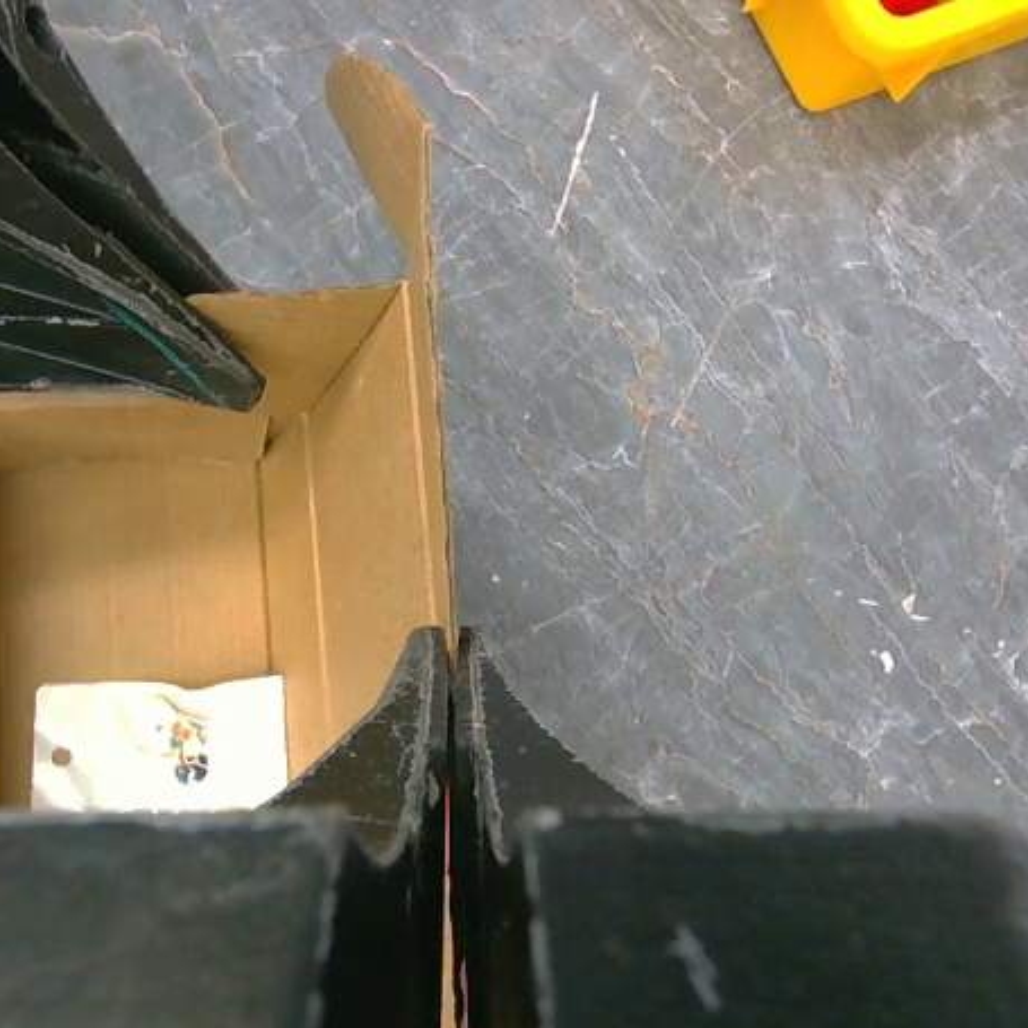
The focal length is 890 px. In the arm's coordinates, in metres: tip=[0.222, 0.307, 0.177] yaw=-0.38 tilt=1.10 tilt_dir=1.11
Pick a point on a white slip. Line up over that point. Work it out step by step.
White slip: at (163, 742)
Spot straight below the gripper: (379, 693)
Error right in the image ≈ -0.067 m
Error up in the image ≈ -0.016 m
Image right, in the arm's axes = (cos(yaw), sin(yaw)) = (cos(-0.38), sin(-0.38)) = (0.929, -0.371)
Image up, in the arm's axes = (-sin(yaw), cos(yaw)) = (0.371, 0.929)
Move = error right × image right + error up × image up = -0.067 × (0.929, -0.371) + (-0.016) × (0.371, 0.929) = (-0.068, 0.010) m
Goal = tip + move = (0.222, 0.307) + (-0.068, 0.010) = (0.154, 0.317) m
Distance to move = √((-0.068)² + 0.010²) = 0.069 m
Lined up to begin with (within 0.02 m)? 0.069 ≥ 0.02, so no
